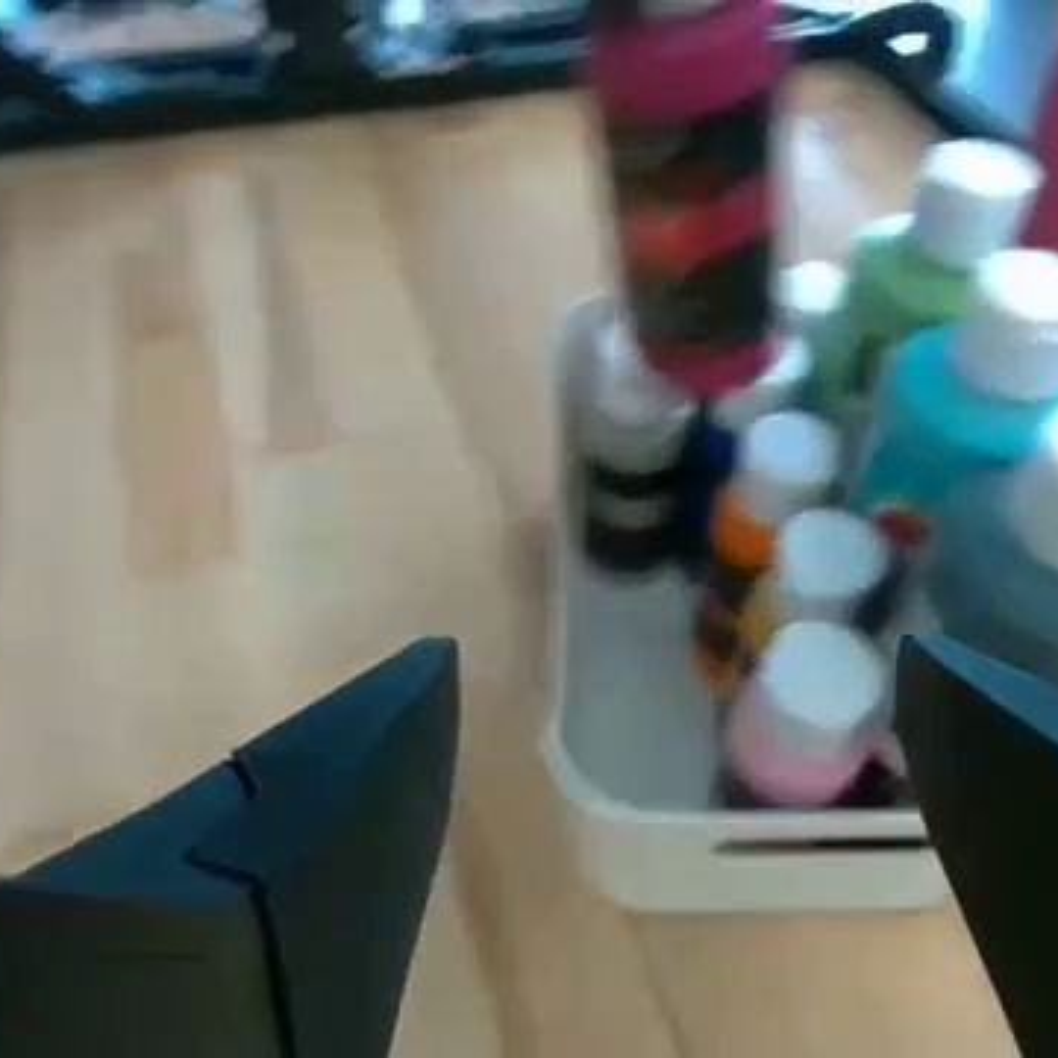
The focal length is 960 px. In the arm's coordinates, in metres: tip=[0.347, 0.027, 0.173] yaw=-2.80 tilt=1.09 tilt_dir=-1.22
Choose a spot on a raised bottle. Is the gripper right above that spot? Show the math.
Raised bottle: pixel (686, 192)
Where the gripper would land: below the image
Error right in the image ≈ 0.002 m
Error up in the image ≈ 0.102 m
Image right, in the arm's axes = (cos(yaw), sin(yaw)) = (cos(-2.80), sin(-2.80)) = (-0.942, -0.335)
Image up, in the arm's axes = (-sin(yaw), cos(yaw)) = (0.335, -0.942)
Move = error right · image right + error up · image up = 0.002 · (-0.942, -0.335) + 0.102 · (0.335, -0.942) = (0.032, -0.097) m
New position = tip + move = (0.347, 0.027) + (0.032, -0.097) = (0.379, -0.070) m
Distance to move = √(0.032² + (-0.097)²) = 0.102 m
Lined up (within 0.02 m)? 0.102 ≥ 0.02, so no
